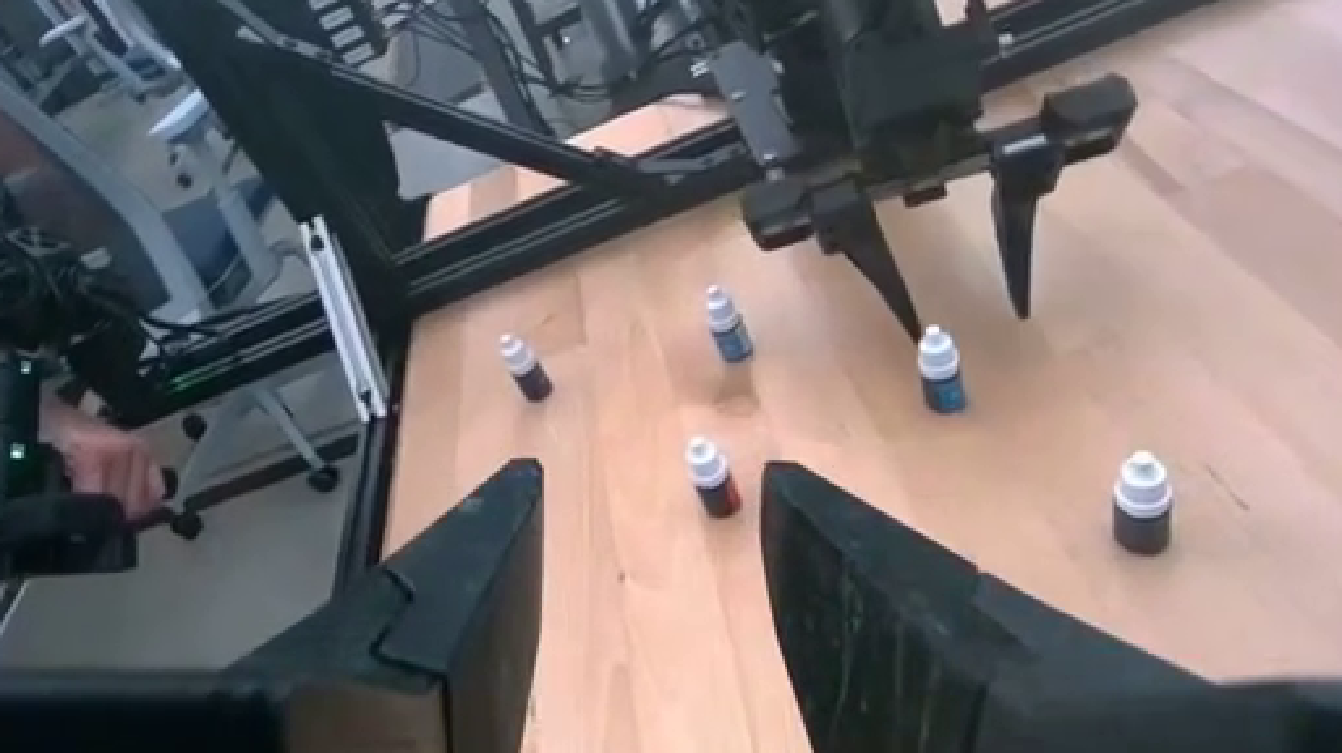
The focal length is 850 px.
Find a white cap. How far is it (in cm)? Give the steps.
Pixel: (1144, 479)
Edges: (1143, 451), (1143, 516)
Apparent size = 516 - 451 = 65 px
Actual size: about 2.5 cm
Distance = focal length * actual size / apparent size = 850 * 2.5 / 65 = 32.7 cm
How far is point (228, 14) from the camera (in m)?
0.523
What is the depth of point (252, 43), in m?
0.533
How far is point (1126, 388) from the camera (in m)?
0.381
